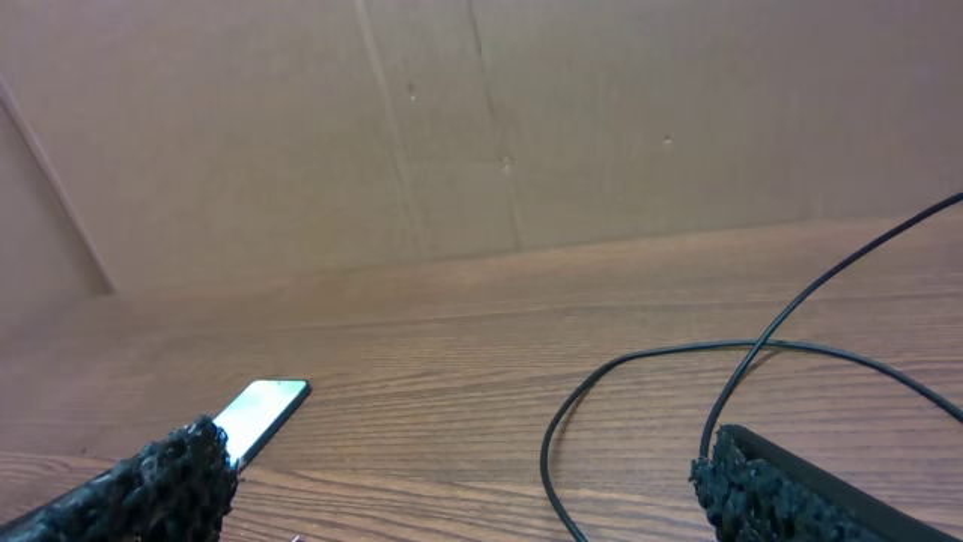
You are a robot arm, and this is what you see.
Does the phone lie closer than 0.5 m to the tips of the claw?
(A) No
(B) Yes

B

